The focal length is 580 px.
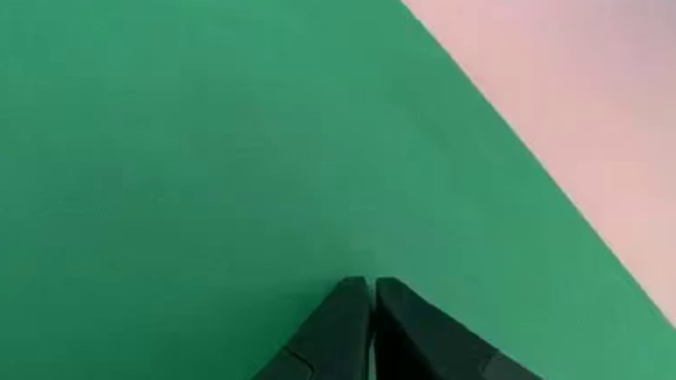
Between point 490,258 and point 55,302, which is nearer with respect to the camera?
point 55,302

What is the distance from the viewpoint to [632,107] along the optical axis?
15.8cm

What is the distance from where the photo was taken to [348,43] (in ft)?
0.39

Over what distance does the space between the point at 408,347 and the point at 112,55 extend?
0.07m

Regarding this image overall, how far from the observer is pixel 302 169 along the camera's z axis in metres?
0.11

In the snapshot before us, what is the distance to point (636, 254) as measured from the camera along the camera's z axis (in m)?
0.15

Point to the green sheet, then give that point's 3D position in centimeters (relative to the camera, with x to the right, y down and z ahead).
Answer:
(45, 109), at (-4.9, -1.3, 9.2)

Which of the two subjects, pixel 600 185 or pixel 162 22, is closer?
pixel 162 22

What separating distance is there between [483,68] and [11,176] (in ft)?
0.33

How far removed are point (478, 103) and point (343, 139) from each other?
36 millimetres

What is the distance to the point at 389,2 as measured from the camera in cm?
12.3

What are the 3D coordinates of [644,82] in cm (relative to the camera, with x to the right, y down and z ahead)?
(8.3, -2.9, 16.2)

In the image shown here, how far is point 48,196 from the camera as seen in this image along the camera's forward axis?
0.09 metres

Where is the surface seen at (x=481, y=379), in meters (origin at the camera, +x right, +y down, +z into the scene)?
(0.016, 0.021, 0.065)

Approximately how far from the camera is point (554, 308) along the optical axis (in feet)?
0.44

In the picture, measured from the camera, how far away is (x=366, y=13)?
0.394 feet

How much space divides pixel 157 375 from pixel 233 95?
0.169 ft
